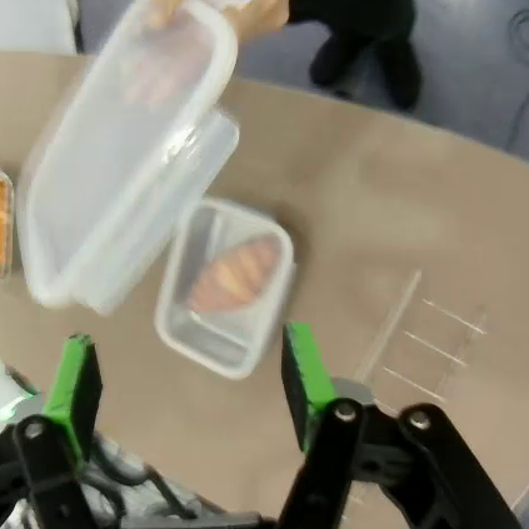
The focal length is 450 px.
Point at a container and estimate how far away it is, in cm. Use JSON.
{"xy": [224, 340], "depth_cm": 57.2}
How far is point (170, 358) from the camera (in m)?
0.617
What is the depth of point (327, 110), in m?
0.473
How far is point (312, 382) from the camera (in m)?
0.110
